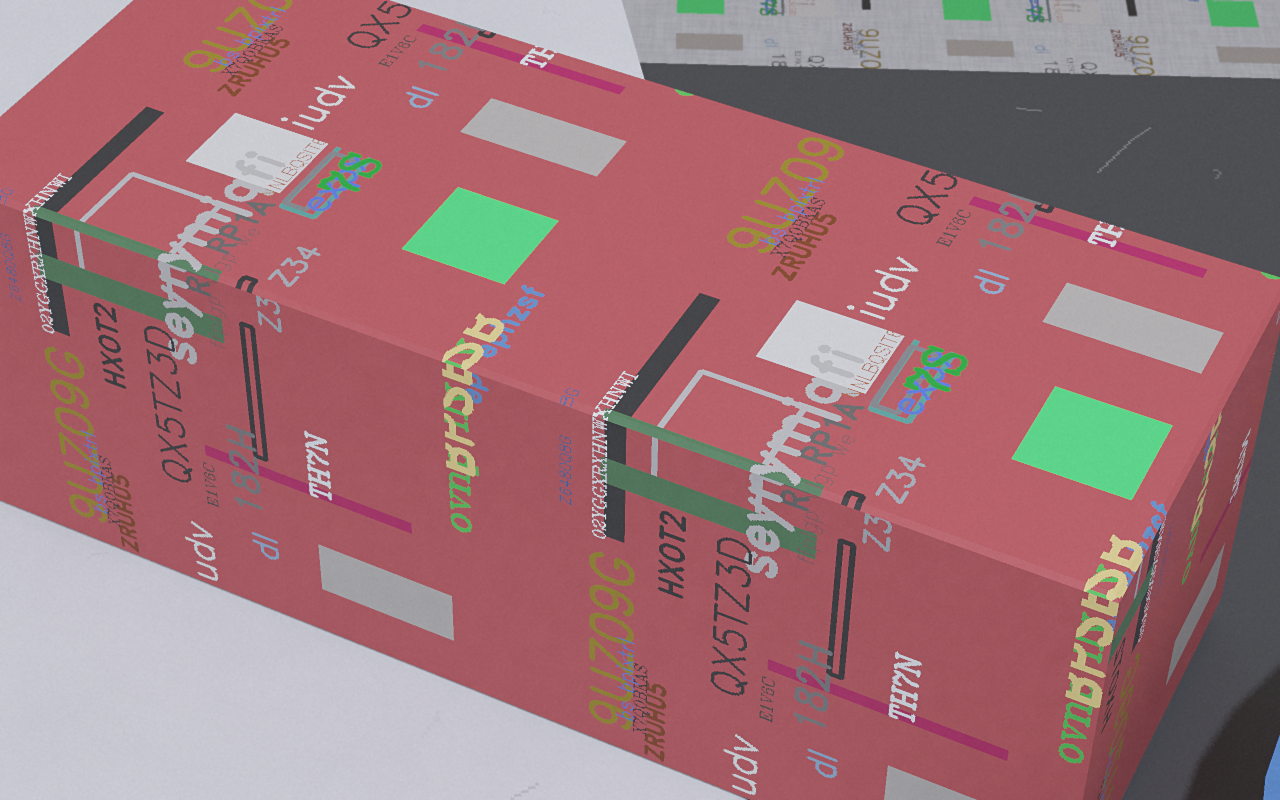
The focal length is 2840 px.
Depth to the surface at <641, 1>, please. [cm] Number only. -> 211.7
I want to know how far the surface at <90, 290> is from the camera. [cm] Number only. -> 42.9
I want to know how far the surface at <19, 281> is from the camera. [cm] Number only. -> 43.6
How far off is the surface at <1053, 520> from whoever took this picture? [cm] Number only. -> 37.9
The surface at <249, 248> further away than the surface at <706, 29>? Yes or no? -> no
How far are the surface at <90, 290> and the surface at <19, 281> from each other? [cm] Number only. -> 1.4
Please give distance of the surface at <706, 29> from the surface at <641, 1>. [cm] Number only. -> 5.9
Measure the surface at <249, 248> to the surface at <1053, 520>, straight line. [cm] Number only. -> 12.6
